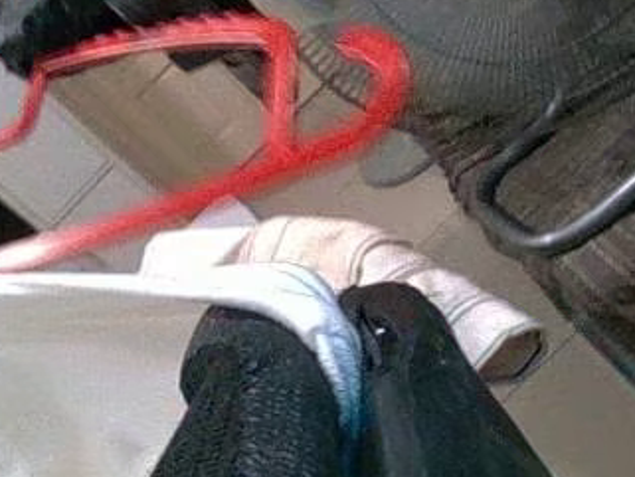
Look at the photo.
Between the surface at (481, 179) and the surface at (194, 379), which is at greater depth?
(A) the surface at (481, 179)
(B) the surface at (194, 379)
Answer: (A)
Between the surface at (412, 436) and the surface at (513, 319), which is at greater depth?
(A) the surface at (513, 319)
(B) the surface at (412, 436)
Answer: (A)
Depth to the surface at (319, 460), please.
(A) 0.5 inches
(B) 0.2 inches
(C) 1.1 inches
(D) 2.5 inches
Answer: (D)
